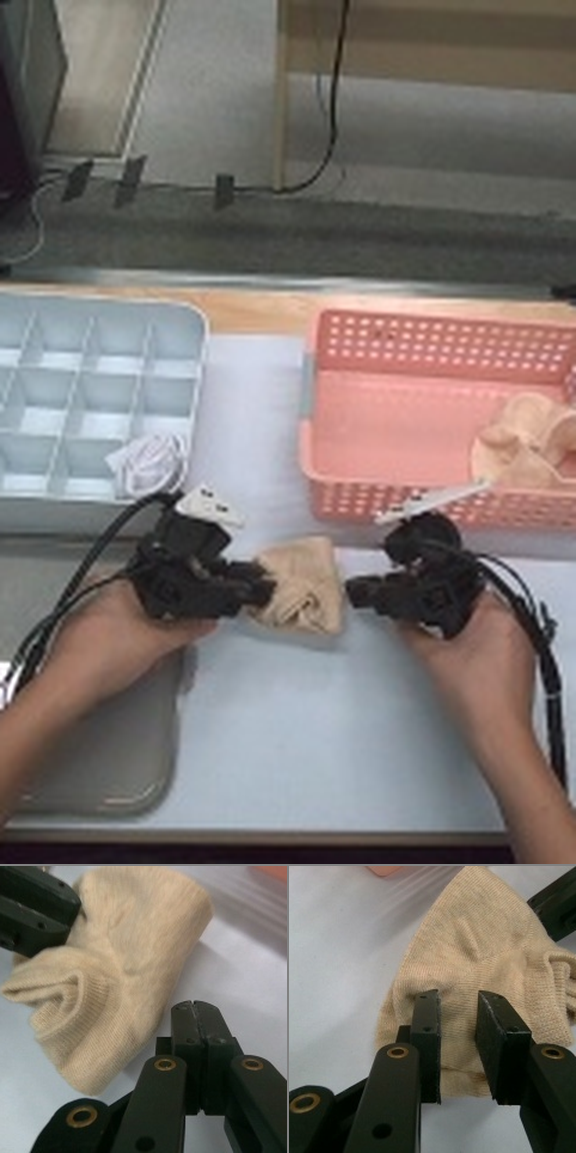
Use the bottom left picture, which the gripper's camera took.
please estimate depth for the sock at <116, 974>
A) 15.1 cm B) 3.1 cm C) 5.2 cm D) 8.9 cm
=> D
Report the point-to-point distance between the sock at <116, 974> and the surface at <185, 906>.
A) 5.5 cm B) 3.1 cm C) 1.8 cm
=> B
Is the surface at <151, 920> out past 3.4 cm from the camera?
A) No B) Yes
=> B
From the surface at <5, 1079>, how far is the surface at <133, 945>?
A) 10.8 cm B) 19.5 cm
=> A
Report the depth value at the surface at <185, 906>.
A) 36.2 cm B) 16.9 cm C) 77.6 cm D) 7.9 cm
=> D
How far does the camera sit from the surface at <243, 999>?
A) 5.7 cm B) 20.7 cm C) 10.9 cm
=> C
